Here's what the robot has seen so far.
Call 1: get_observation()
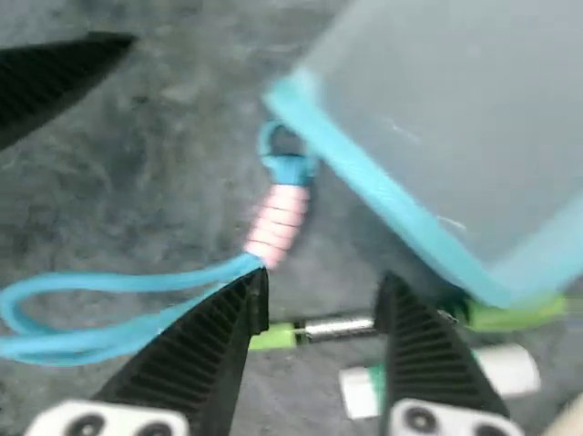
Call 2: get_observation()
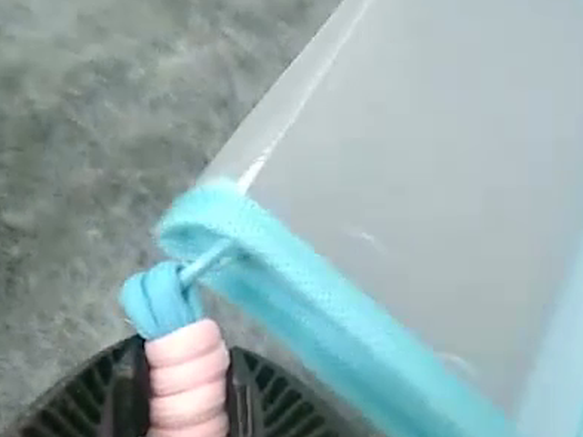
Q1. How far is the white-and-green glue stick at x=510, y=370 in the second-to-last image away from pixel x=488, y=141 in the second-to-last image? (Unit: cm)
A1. The distance separating the white-and-green glue stick at x=510, y=370 in the second-to-last image and pixel x=488, y=141 in the second-to-last image is roughly 9.5 cm.

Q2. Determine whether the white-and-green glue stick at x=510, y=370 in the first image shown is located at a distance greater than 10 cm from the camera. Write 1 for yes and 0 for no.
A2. 1

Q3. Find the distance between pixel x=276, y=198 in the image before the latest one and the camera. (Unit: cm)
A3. Pixel x=276, y=198 in the image before the latest one appears at a camera distance of 16.2 cm.

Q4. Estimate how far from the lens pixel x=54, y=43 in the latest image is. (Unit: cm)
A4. Pixel x=54, y=43 in the latest image has a depth from the camera of 23.1 cm.

